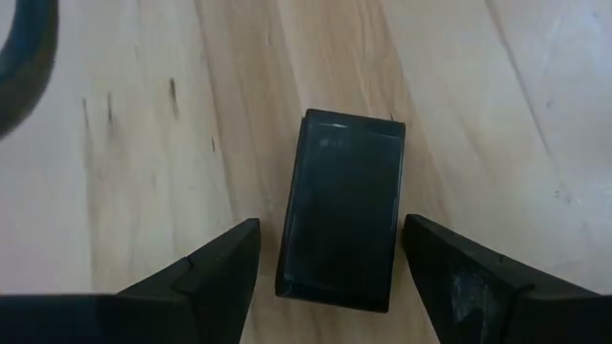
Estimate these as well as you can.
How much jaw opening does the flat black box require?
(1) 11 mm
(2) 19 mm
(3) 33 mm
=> (3) 33 mm
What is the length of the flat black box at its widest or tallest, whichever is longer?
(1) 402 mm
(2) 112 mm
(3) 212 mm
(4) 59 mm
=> (4) 59 mm
